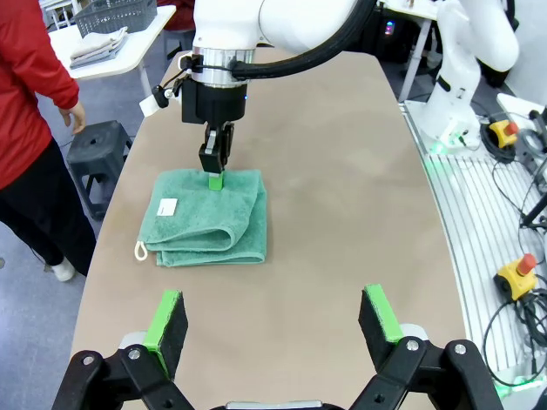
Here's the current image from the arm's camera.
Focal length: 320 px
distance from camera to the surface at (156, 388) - 7.6 cm
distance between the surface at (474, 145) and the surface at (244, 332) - 81.4 cm
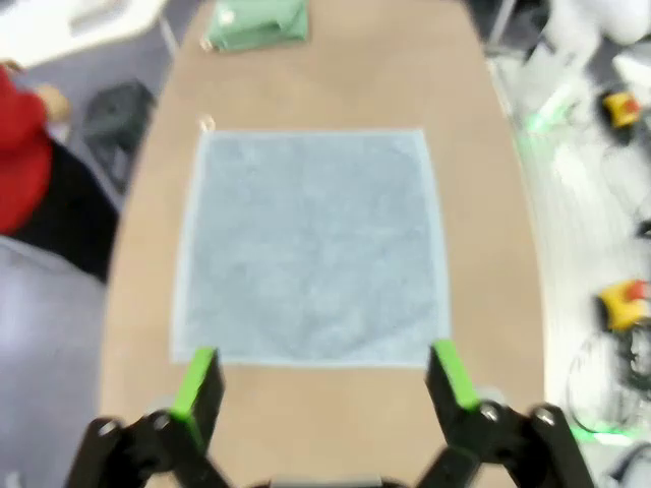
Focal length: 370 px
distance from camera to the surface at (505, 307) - 44.1 cm
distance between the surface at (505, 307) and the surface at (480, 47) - 51.3 cm
